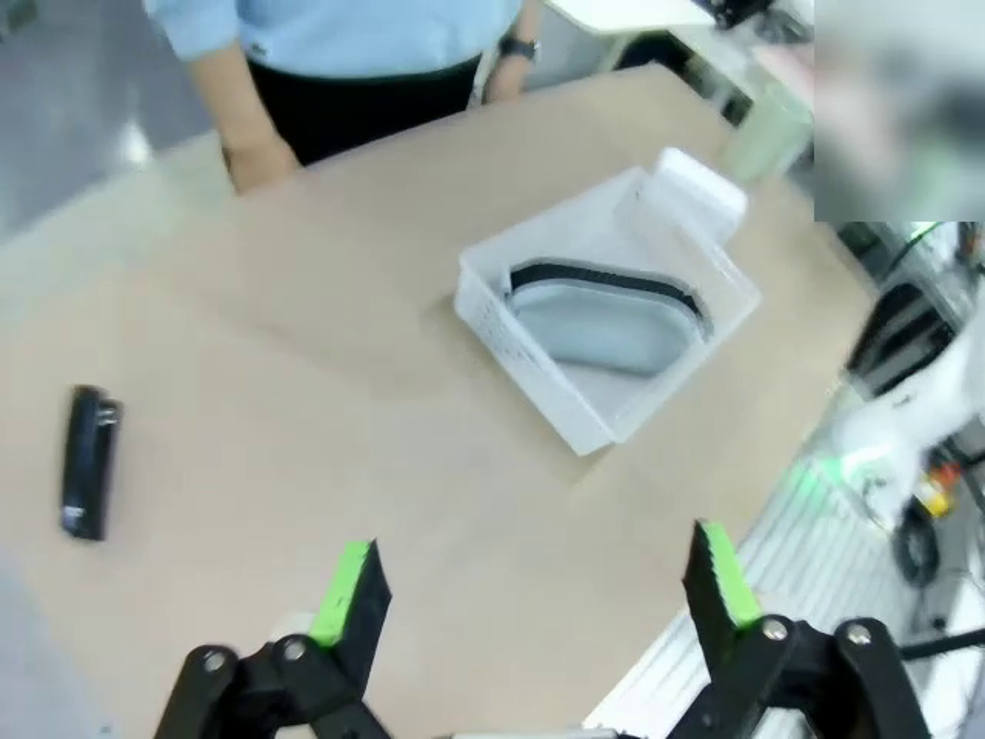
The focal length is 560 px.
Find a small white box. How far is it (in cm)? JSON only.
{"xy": [662, 222], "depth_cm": 62.8}
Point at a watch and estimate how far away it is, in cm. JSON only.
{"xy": [520, 46], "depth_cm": 74.1}
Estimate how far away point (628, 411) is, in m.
0.51
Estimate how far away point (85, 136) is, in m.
1.44
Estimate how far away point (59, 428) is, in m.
0.37
